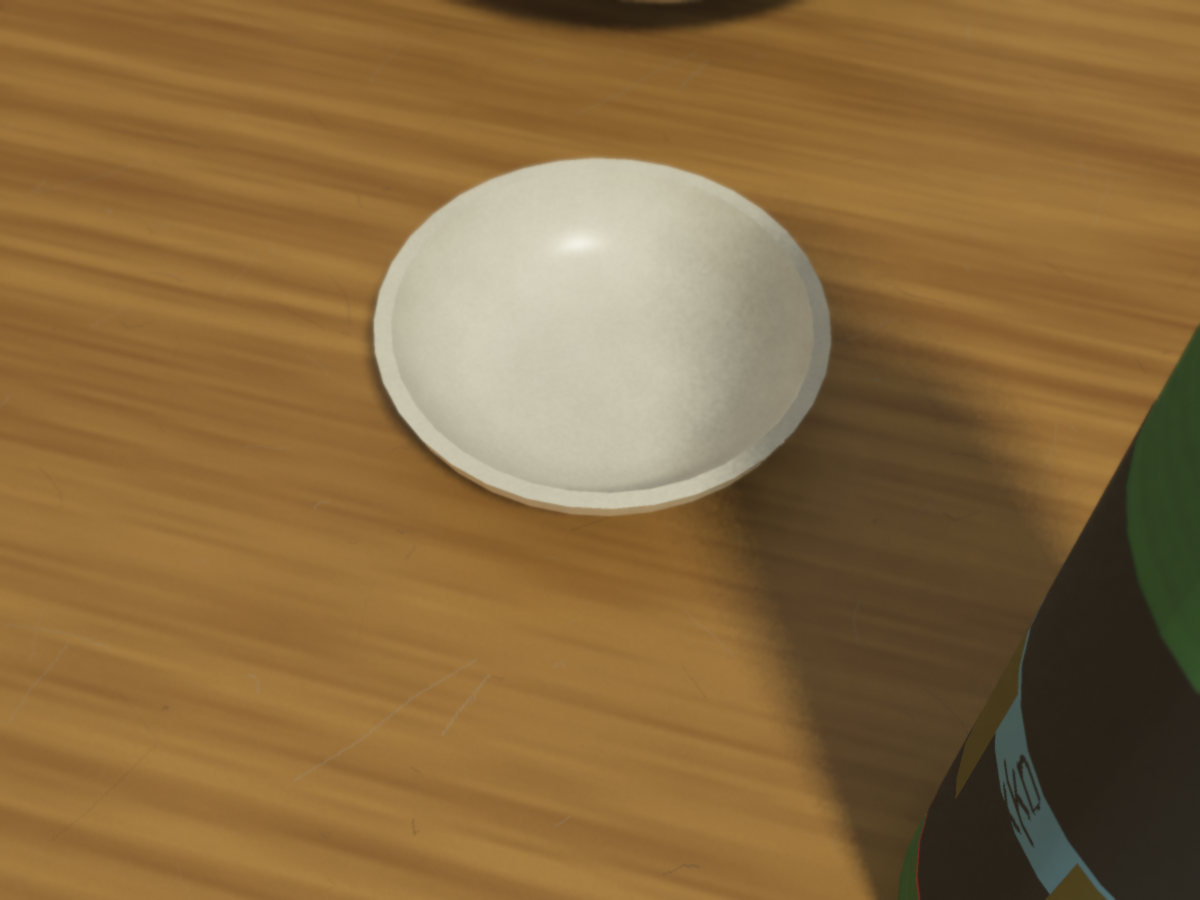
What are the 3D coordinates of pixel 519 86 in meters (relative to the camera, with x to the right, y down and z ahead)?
(-0.018, -0.080, 0.307)

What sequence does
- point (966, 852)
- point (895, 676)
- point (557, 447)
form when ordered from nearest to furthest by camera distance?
point (966, 852) → point (895, 676) → point (557, 447)

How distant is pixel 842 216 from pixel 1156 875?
18.1cm

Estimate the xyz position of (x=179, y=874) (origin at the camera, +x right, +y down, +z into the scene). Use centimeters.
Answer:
(-6.2, 6.3, 20.6)

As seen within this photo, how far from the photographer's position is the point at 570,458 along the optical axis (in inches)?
9.64

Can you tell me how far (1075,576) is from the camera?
0.435 feet

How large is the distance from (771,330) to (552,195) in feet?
0.164

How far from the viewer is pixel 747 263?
0.261 meters

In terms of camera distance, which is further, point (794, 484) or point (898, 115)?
point (898, 115)

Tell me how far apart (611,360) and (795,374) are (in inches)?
1.40

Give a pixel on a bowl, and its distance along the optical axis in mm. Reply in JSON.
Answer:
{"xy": [602, 336], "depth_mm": 261}

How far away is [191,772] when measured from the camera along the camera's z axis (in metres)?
0.215

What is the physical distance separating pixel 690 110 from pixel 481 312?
0.250 feet

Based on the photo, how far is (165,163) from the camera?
29.2 centimetres

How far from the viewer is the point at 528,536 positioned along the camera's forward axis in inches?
9.46

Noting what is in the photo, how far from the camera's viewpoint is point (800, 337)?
0.247 meters

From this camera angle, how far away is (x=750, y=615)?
0.761 feet
